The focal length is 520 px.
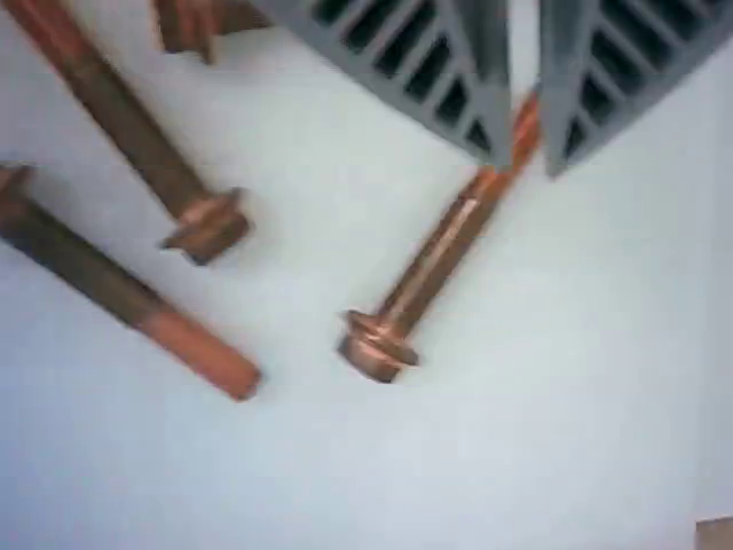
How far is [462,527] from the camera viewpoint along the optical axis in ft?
0.749

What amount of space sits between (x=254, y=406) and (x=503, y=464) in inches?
4.83

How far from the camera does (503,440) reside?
0.772ft

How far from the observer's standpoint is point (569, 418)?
0.232 meters

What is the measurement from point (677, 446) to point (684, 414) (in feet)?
0.046

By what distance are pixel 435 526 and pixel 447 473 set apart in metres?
0.023

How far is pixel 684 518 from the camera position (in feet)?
0.696

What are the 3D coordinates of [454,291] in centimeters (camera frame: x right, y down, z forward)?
(4.4, 0.9, 25.9)

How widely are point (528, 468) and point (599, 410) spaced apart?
0.041 metres

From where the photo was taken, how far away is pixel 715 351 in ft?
0.748

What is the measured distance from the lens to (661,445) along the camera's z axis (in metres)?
0.222

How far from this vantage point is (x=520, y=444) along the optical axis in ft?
0.766

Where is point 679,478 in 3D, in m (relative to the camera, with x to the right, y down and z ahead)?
(0.131, 0.086, 0.217)

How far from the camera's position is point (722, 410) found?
0.221m

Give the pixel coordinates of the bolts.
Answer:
[430,269]
